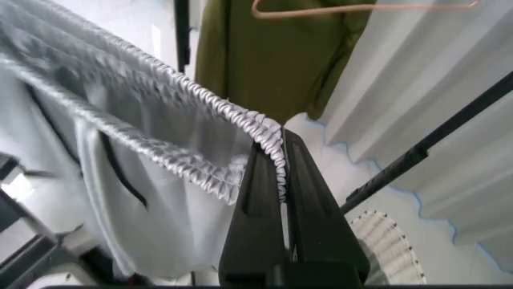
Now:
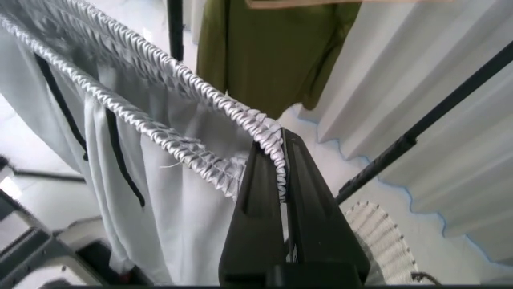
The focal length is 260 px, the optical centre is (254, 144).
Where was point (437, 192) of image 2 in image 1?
[447, 199]
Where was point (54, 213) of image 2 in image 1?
[61, 214]
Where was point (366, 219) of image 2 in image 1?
[374, 228]
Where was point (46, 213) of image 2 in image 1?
[54, 215]
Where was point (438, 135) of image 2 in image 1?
[449, 141]
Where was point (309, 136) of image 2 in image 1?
[315, 138]
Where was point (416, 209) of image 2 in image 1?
[425, 215]
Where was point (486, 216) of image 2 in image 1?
[498, 225]
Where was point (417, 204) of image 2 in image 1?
[426, 209]
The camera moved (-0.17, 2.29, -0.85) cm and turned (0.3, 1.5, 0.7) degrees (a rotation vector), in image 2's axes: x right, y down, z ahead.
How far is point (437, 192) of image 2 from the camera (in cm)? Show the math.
In image 1: (447, 199)
Lens distortion: small
Corrected for the turn = (447, 199) rotated by (-0.3, -1.5, -0.7) degrees = (437, 197)
Disparity in y = 197 - 192 = 5 px, too small to triangulate
Estimated depth ≈ 118.5 cm
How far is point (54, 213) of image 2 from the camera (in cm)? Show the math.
In image 1: (61, 214)
Lens distortion: small
Corrected for the turn = (61, 214) rotated by (-0.3, -1.5, -0.7) degrees = (51, 219)
Disparity in y = 219 - 213 = 6 px, too small to triangulate
Estimated depth ≈ 95.8 cm
